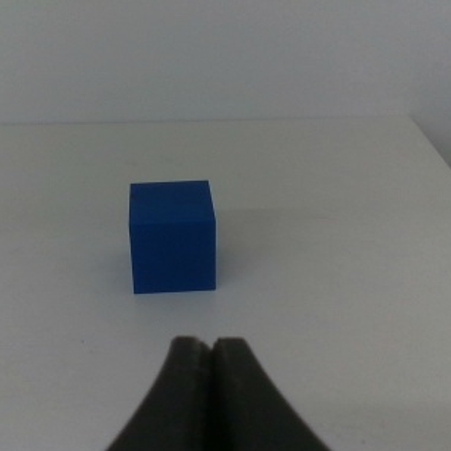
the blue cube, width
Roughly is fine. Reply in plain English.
Side to side, the width of the blue cube is about 5 centimetres.

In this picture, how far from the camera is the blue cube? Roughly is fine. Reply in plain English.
The blue cube is at a depth of 38 centimetres.

